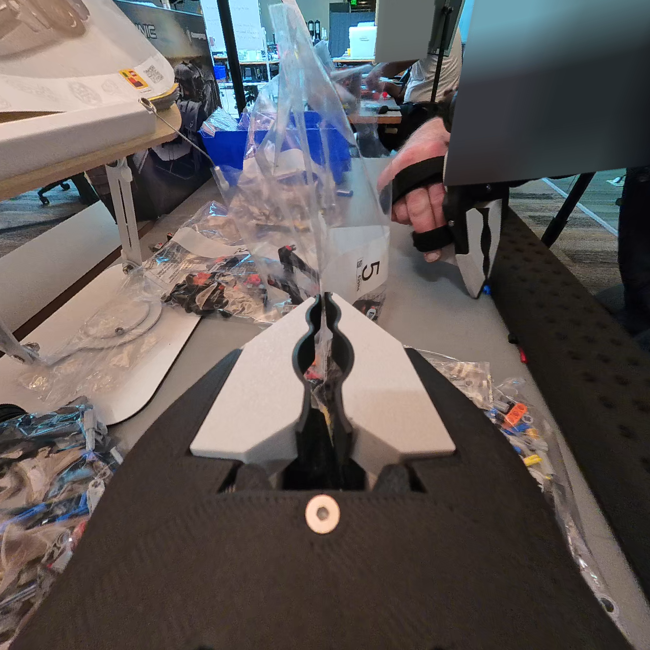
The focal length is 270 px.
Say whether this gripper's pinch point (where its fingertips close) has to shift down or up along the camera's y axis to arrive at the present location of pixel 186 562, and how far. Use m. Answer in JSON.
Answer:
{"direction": "down", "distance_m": 0.053}

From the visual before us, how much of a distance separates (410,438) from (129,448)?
0.744ft

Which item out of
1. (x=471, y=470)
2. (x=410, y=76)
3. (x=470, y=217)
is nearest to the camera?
(x=471, y=470)

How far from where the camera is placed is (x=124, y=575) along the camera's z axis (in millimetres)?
42

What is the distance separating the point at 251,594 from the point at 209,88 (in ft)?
2.753

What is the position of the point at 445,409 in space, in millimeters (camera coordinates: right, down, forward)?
(32, 23, 73)

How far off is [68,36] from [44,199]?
10.868ft

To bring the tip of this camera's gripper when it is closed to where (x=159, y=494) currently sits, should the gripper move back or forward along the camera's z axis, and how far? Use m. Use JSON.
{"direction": "back", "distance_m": 0.096}

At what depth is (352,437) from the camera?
6.9cm

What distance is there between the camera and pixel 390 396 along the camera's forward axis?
3.04 inches

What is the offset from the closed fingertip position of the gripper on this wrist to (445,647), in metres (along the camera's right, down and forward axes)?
(0.016, 0.058, -0.115)

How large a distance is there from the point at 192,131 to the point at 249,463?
27.60 inches

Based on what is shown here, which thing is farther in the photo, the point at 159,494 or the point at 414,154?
the point at 414,154

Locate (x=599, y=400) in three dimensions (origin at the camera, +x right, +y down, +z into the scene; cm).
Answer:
(20.3, 5.6, 20.1)

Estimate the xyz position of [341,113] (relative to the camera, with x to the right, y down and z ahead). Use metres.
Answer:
(0.007, -0.096, 0.124)

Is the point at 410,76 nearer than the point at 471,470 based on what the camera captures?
No

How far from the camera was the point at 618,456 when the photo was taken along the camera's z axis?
175 mm

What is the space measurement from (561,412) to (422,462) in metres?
0.220

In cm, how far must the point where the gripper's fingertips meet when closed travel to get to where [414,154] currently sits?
21.0

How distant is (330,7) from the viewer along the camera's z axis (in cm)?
488.6

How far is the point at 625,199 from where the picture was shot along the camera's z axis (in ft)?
1.063

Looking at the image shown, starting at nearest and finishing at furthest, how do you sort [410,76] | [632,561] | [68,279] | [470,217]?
[632,561] → [470,217] → [68,279] → [410,76]

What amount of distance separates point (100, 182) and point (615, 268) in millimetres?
2354

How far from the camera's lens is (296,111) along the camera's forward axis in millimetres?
124

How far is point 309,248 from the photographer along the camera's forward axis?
0.152 meters

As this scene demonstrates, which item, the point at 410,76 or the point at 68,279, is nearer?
the point at 68,279

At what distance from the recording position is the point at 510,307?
0.285 m
